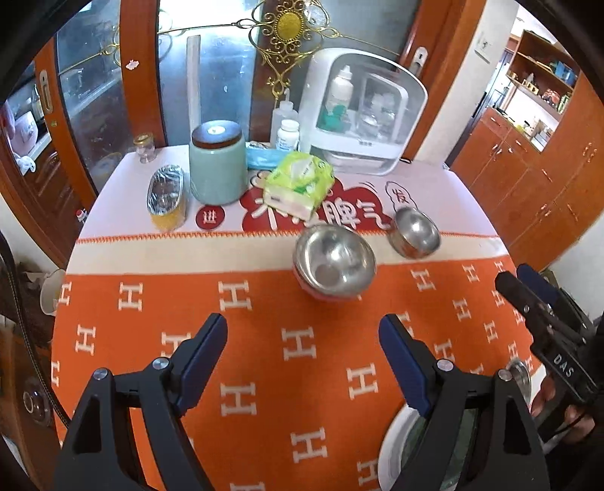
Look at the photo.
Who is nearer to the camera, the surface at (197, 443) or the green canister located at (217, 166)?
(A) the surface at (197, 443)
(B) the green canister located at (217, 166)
A
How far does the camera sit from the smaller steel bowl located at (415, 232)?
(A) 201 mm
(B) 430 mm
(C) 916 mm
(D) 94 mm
B
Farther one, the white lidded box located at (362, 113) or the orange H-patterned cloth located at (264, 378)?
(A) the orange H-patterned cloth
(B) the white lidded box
B
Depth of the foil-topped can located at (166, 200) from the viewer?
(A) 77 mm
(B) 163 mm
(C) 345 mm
C
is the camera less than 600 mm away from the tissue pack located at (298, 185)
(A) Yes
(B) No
A
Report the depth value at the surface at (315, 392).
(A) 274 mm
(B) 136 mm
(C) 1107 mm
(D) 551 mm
A
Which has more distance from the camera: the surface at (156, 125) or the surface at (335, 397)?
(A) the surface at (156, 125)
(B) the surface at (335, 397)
A
